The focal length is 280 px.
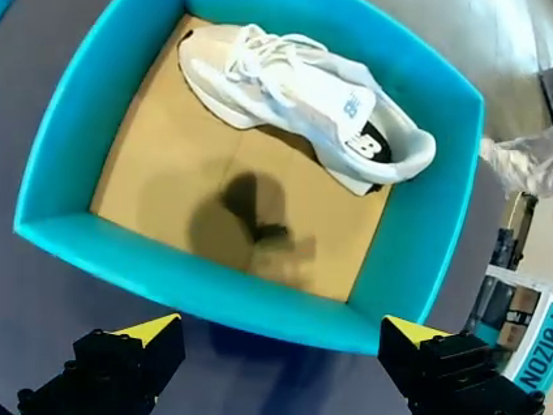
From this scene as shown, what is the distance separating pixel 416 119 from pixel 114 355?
0.395 m

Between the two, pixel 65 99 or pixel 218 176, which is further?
pixel 218 176

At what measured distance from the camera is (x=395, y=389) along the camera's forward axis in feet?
1.302

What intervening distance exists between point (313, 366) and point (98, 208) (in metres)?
0.361

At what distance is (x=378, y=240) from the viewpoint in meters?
0.341

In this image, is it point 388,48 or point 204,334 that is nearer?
point 388,48

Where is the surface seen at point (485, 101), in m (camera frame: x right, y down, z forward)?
(1.461, -0.774, 1.411)

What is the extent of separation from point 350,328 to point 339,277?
101mm

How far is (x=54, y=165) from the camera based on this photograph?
17.2 centimetres

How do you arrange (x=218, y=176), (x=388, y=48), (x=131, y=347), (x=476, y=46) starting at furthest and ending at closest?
(x=476, y=46), (x=218, y=176), (x=388, y=48), (x=131, y=347)

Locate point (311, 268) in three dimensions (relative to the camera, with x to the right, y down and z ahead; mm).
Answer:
(43, 76, 337)

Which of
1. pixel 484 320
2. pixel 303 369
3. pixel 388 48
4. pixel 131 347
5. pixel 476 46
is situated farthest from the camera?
pixel 476 46

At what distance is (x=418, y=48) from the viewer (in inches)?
8.53

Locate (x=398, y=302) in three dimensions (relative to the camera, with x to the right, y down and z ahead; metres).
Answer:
(0.131, 0.101, 0.262)

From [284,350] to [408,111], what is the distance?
36.6cm

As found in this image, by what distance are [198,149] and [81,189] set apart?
0.142m

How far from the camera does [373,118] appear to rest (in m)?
0.292

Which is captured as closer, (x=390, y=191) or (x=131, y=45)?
(x=131, y=45)

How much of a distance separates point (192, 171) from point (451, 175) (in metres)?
0.289

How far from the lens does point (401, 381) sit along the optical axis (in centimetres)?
8.3

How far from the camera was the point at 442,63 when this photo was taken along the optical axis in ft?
0.710

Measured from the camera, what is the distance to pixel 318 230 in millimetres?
336

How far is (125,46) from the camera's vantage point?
20.2 centimetres
